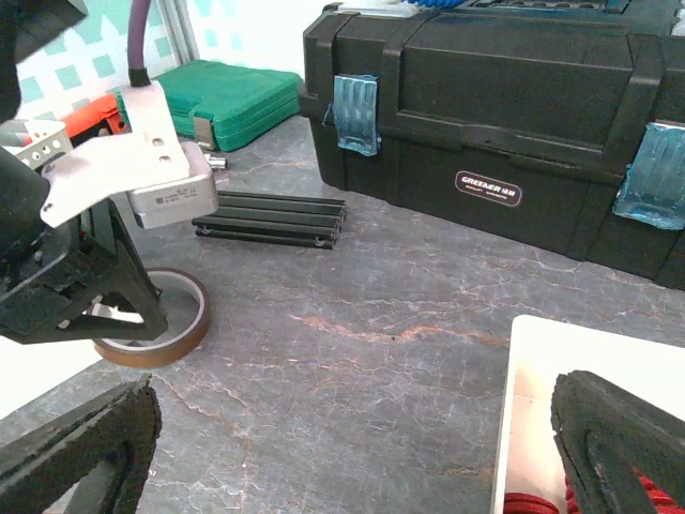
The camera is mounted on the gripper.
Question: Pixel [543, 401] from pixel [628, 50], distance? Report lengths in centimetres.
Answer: 23.5 centimetres

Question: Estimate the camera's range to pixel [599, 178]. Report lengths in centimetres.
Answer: 30.3 centimetres

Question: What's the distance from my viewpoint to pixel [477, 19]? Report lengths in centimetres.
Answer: 33.2 centimetres

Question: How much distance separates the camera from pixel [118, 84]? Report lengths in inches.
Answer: 27.5 inches

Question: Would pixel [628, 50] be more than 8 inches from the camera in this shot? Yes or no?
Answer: yes

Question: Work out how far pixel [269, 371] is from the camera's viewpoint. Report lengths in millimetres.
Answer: 309 millimetres

